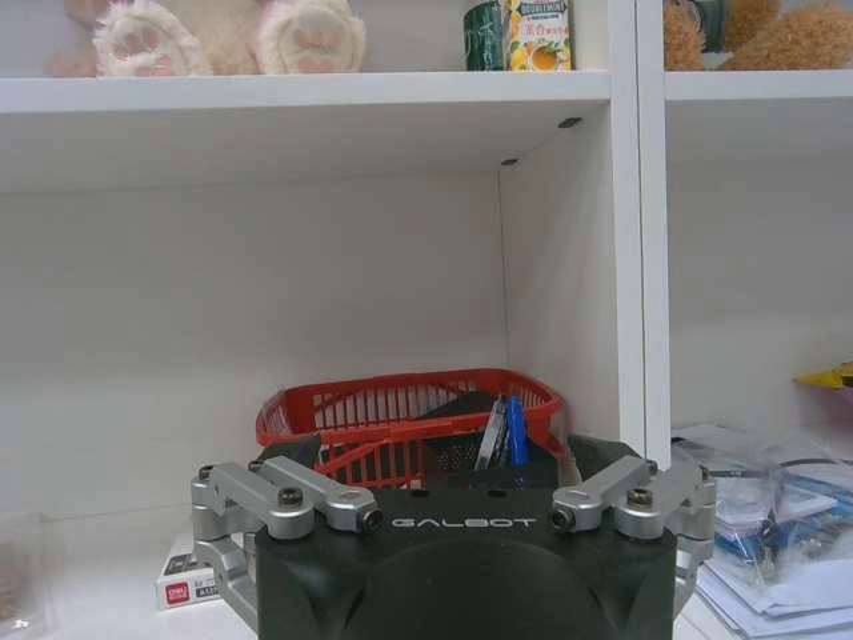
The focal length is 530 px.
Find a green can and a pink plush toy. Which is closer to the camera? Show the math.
Green can: at (484, 27), depth ≈ 40.5 cm
Pink plush toy: at (143, 39), depth ≈ 32.4 cm
Depths: 32.4 < 40.5
Answer: pink plush toy
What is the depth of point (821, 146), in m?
0.532
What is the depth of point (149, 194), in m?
0.509
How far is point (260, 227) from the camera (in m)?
0.528
